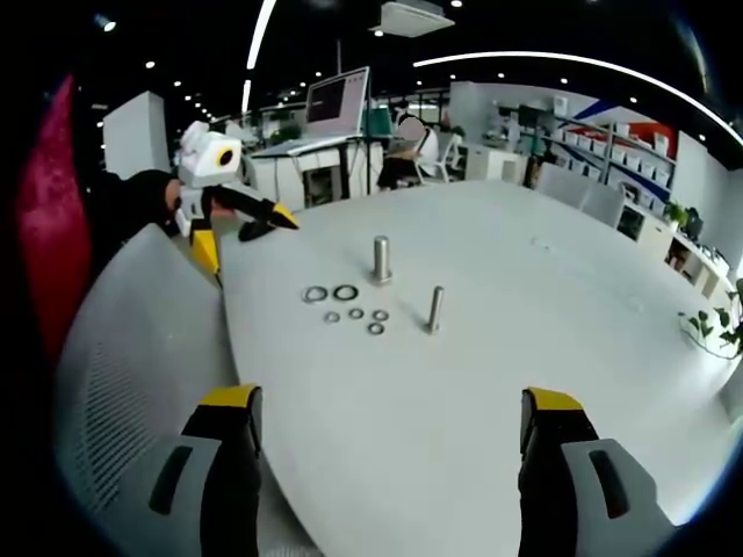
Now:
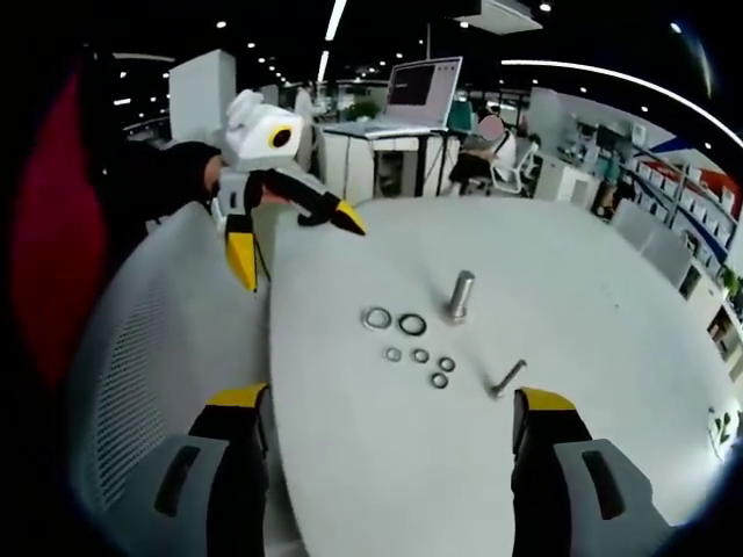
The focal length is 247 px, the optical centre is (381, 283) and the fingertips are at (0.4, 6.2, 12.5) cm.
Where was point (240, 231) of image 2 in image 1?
[204, 229]
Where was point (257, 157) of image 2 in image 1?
[208, 174]
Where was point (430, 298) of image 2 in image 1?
[359, 270]
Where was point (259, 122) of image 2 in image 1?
[208, 146]
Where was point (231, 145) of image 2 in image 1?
[187, 167]
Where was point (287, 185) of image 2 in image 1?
[231, 197]
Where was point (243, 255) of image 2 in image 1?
[207, 246]
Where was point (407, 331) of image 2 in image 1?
[342, 298]
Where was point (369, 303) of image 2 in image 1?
[307, 284]
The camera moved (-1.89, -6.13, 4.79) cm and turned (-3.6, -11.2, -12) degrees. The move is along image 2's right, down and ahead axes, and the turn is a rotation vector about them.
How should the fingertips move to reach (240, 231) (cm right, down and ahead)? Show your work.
Same point in image 1: (204, 229)
Lens distortion: too large to triangulate
Depth ≈ 17.3 cm
Right of the camera ≈ -11.4 cm
Down from the camera ≈ -4.2 cm
From the fingertips = (right, down, depth) - fingertips = (-11.4, -4.2, 17.3) - (0.4, 6.2, 12.5) = (-11.8, -10.4, 4.8) cm
Between the fingers? no
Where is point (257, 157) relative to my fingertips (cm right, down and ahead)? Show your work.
Same point in image 1: (208, 174)
Lens distortion: too large to triangulate
Depth ≈ 18.4 cm
Right of the camera ≈ -11.4 cm
Down from the camera ≈ -11.6 cm
From the fingertips = (right, down, depth) - fingertips = (-11.4, -11.6, 18.4) - (0.4, 6.2, 12.5) = (-11.8, -17.8, 5.9) cm
Between the fingers? no
